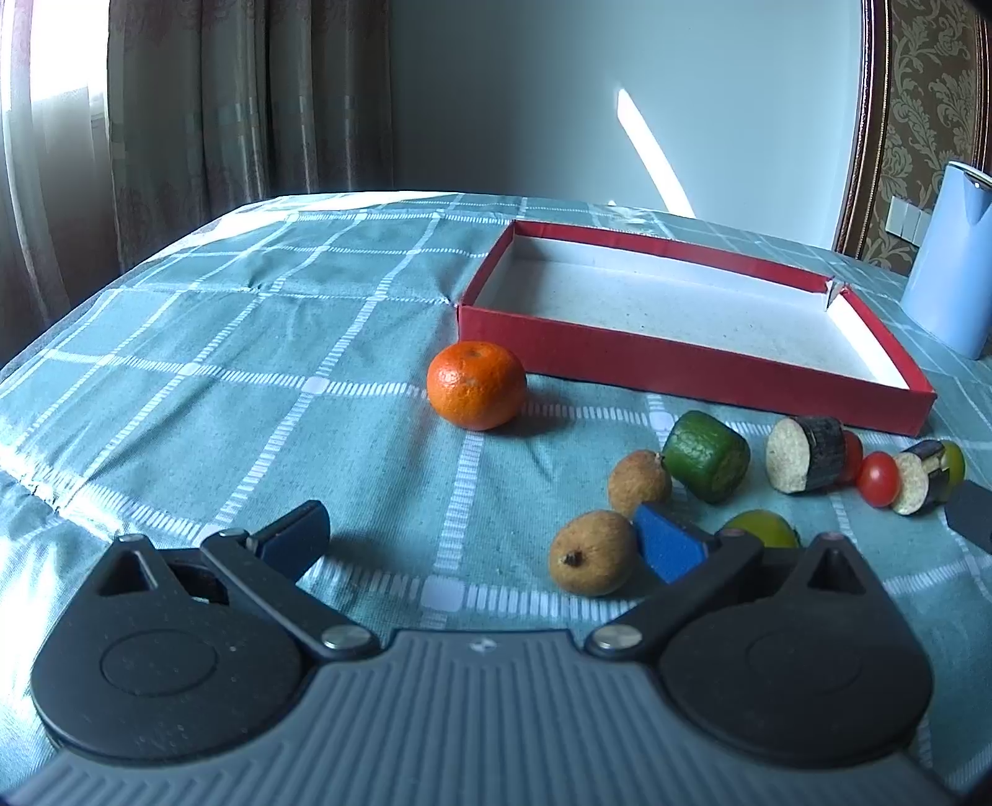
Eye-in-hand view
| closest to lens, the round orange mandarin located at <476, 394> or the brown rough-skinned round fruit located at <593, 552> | brown rough-skinned round fruit |
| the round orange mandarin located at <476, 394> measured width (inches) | 2 |
